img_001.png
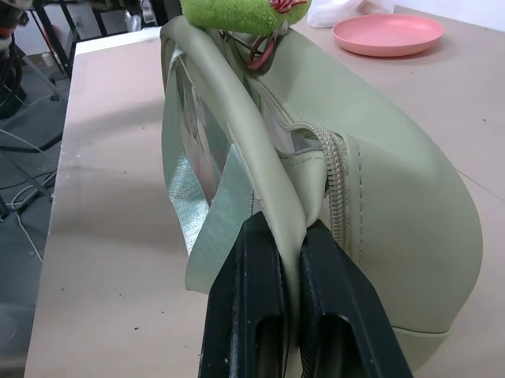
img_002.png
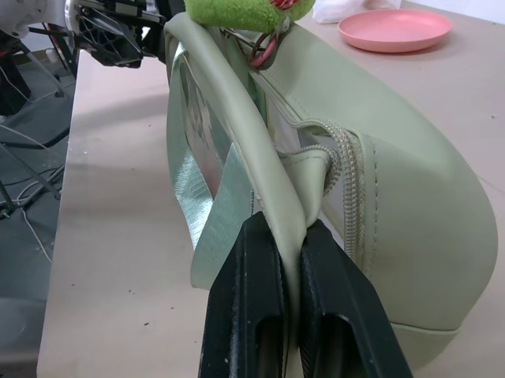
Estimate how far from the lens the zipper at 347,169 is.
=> 8.2 centimeters
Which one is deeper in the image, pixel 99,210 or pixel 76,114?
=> Pixel 76,114
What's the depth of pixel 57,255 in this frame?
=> 26.8 centimeters
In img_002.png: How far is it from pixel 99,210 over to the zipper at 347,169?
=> 28.5 centimeters
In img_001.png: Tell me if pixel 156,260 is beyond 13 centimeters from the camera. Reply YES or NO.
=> YES
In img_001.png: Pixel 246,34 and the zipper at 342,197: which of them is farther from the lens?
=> Pixel 246,34
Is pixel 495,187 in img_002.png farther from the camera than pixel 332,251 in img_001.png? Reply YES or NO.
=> YES
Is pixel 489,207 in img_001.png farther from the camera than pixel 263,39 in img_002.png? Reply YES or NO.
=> YES
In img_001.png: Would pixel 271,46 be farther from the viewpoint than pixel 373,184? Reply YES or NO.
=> YES
